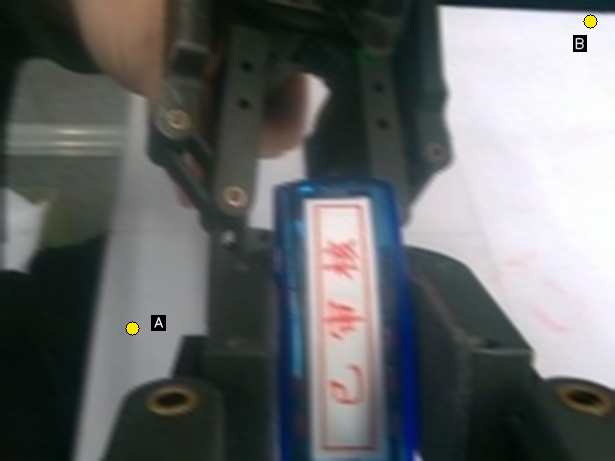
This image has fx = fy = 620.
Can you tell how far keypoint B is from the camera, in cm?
about 51.6 cm
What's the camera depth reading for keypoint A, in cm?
about 28.0 cm
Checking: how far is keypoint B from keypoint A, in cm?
about 44.3 cm
